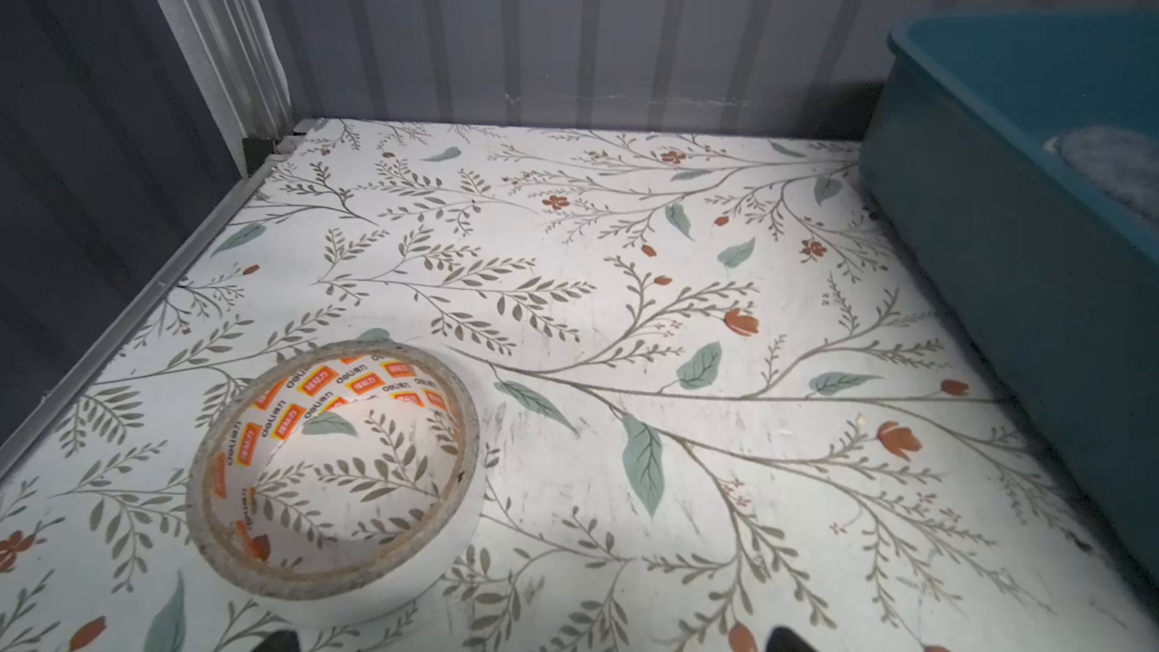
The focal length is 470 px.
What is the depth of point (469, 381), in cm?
19.5
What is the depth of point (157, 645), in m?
0.14
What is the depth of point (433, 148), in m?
0.32
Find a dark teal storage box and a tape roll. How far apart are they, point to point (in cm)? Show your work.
Dark teal storage box: pixel (1067, 283), depth ~ 15.1 cm
Tape roll: pixel (337, 468), depth ~ 17.1 cm
Offset across the image ~ 25.2 cm
Depth offset = 17.1 - 15.1 = 2.0 cm
Straight-line distance = sqrt(offset across the image**2 + depth offset**2) = sqrt(25.2**2 + 2.0**2) = 25.3 cm
